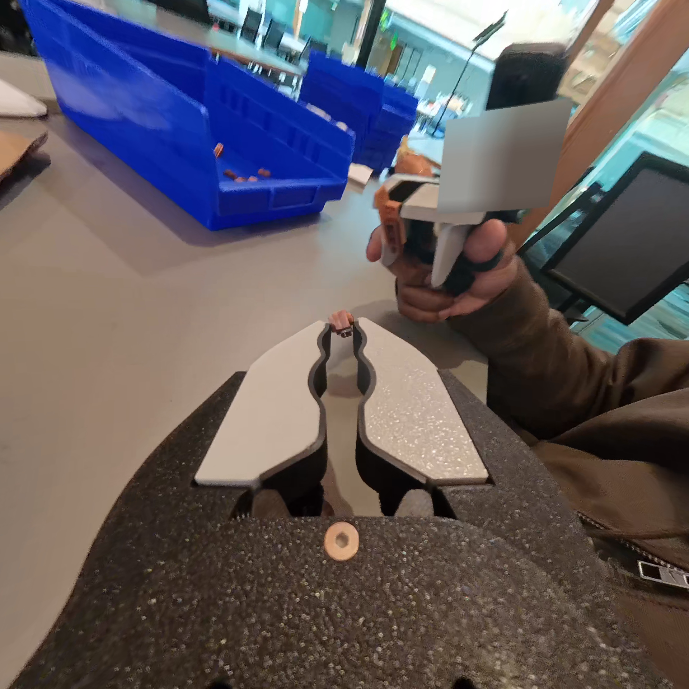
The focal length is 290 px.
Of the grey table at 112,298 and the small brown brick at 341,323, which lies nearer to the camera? the small brown brick
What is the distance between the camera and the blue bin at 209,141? approximately 226 mm
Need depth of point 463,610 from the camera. approximately 42 mm
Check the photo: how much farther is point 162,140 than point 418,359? approximately 158 mm
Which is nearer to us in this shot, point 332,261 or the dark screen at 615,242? point 332,261
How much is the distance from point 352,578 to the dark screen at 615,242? approximately 971 mm
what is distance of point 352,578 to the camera approximately 45 mm
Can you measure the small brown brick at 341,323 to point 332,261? approximately 223 mm
